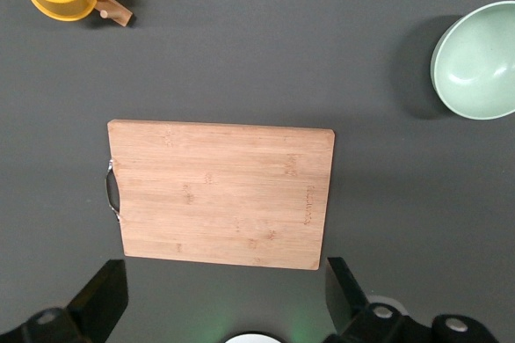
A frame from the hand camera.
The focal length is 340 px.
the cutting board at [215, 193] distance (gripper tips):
14.3 in.
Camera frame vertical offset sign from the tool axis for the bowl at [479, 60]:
Up.
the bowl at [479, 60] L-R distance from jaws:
12.1 in right.
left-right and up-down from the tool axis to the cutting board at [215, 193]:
1.6 in left; 1.4 in down.
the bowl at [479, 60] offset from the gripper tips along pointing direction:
11.3 in.
